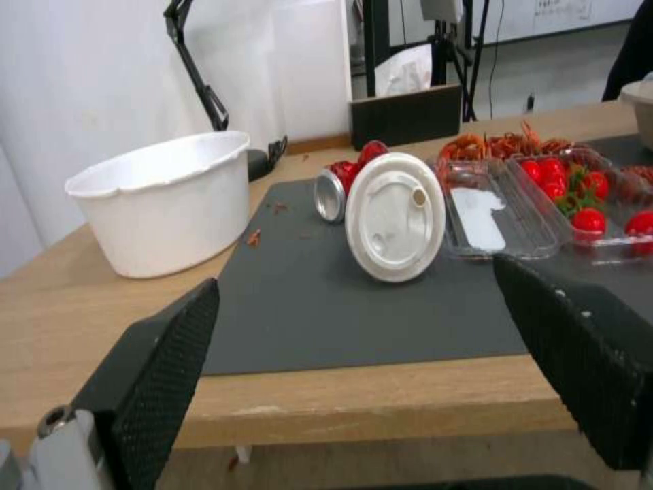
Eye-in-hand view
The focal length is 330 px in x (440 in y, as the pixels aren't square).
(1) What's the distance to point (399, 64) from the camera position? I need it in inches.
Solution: About 28.1 in.
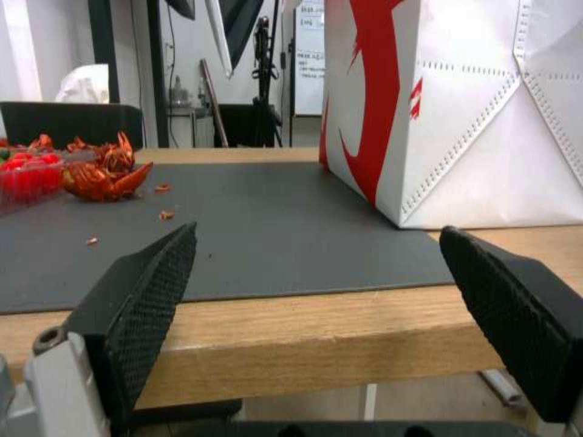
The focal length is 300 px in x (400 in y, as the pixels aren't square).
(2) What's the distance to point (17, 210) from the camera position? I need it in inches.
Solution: About 10.5 in.
